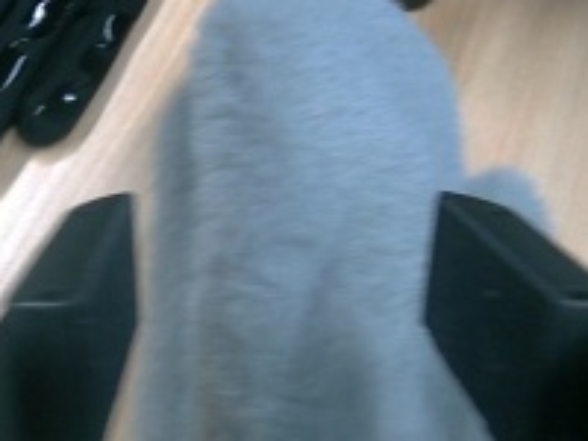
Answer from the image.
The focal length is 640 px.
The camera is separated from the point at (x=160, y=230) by 0.192 m.
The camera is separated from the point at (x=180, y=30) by 0.244 m.
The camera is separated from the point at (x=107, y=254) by 0.086 m.
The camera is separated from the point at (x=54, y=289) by 0.075 m.
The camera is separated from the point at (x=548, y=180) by 0.239 m.
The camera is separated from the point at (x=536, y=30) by 0.276 m.
